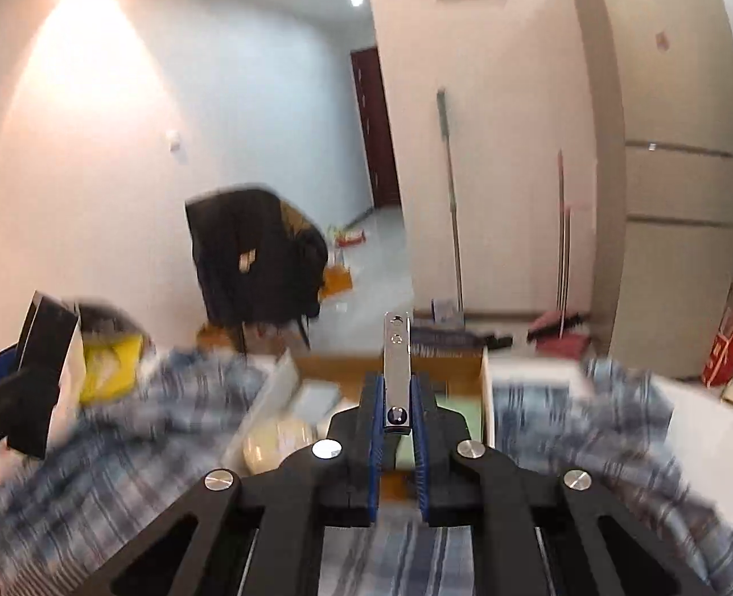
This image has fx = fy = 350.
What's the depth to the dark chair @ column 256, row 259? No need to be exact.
1.5 meters
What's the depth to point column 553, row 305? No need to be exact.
1.6 meters
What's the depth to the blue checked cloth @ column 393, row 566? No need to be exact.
0.2 meters
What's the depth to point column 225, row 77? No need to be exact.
2.0 meters
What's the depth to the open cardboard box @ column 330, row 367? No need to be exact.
0.4 meters
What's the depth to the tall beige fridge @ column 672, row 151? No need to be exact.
0.7 meters
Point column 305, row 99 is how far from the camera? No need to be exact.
2.9 meters
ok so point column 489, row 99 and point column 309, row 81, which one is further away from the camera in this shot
point column 309, row 81
